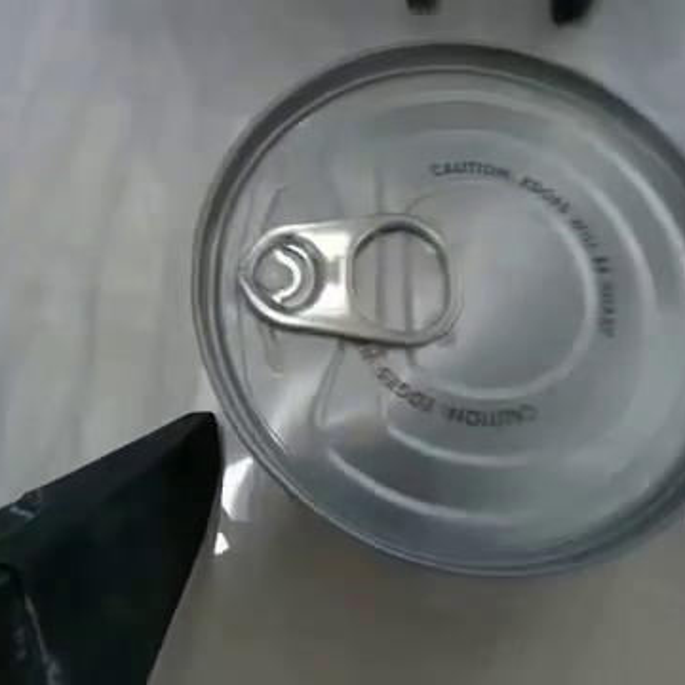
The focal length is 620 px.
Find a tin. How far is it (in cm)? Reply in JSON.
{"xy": [474, 320], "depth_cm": 9.0}
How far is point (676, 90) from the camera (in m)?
0.156
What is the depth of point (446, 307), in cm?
9.1
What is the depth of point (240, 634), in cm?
10.6
